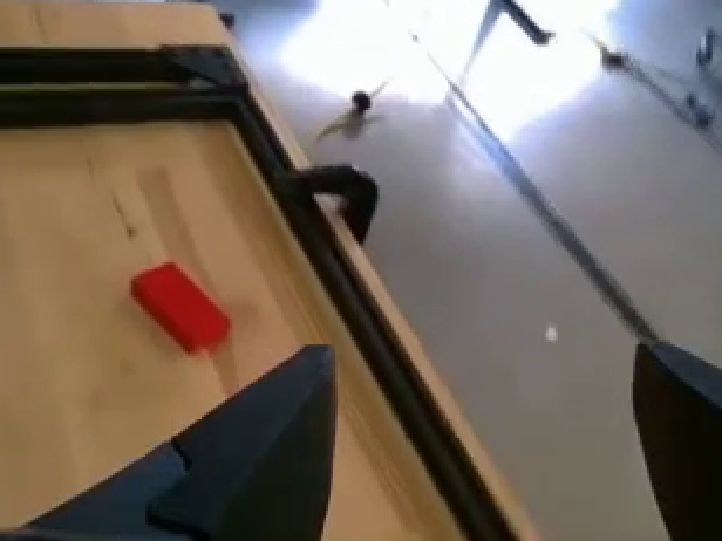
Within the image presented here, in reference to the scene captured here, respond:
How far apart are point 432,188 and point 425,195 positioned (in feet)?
0.15

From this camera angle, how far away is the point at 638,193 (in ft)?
8.23

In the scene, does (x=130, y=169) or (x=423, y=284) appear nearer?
(x=130, y=169)

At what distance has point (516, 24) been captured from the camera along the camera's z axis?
3.20m

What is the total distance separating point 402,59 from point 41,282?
2.36 m

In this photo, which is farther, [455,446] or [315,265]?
[315,265]

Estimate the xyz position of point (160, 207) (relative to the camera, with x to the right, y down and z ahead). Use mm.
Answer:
(-144, -47, 564)

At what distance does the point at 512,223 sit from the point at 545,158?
0.42 metres

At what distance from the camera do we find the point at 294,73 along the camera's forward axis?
7.932 feet

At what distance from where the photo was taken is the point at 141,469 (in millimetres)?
72

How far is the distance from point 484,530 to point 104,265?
0.962 ft

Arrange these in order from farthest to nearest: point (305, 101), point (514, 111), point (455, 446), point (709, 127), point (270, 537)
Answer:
1. point (709, 127)
2. point (514, 111)
3. point (305, 101)
4. point (455, 446)
5. point (270, 537)

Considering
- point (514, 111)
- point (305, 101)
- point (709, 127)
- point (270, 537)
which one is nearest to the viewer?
point (270, 537)

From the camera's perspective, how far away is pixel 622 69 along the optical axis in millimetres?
3181

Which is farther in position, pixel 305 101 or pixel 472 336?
pixel 305 101

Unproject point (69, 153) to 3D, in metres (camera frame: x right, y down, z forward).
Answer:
(-0.214, -0.087, 0.576)

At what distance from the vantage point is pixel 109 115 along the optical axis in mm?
609

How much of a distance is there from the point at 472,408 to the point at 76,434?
1.32 metres

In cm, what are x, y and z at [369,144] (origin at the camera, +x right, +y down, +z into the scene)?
(2.9, -38.0, 227.1)

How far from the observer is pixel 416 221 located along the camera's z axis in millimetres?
2075

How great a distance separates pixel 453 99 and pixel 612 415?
4.194 ft

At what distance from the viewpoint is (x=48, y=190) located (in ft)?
1.78

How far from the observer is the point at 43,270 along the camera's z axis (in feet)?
1.63
